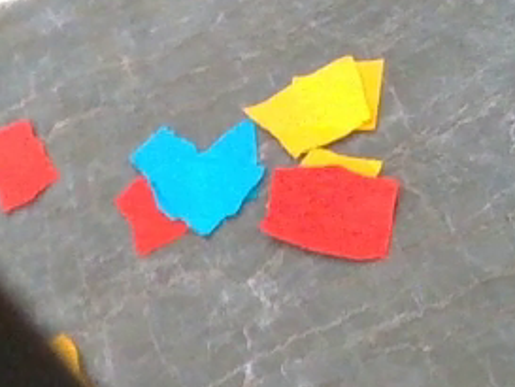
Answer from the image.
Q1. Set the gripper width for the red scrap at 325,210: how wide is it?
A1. 0.062 metres

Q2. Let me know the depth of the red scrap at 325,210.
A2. 0.356 metres

